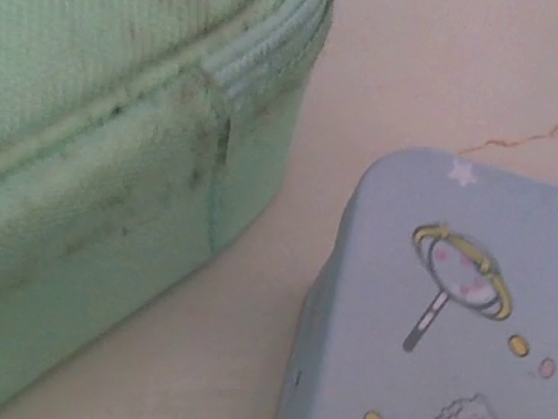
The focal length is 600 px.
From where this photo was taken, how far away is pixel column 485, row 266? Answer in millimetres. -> approximately 113 millimetres
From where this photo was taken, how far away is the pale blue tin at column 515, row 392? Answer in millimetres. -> approximately 103 millimetres
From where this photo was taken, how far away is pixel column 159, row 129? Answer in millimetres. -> approximately 106 millimetres
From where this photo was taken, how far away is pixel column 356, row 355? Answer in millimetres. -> approximately 104 millimetres
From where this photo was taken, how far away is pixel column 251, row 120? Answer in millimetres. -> approximately 124 millimetres
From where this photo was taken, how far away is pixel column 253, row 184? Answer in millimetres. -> approximately 162 millimetres
